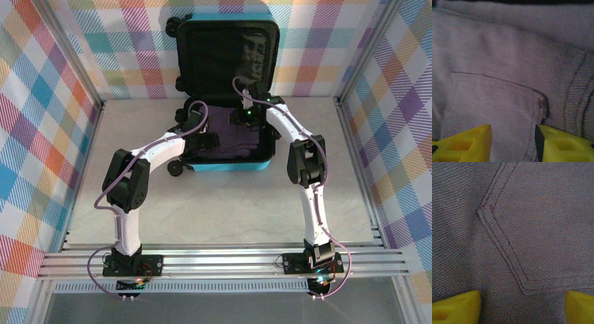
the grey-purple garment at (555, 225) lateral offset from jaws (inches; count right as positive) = 1.0
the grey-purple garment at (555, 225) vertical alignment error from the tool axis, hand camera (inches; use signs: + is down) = -1.3
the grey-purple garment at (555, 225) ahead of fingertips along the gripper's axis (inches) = 1.6
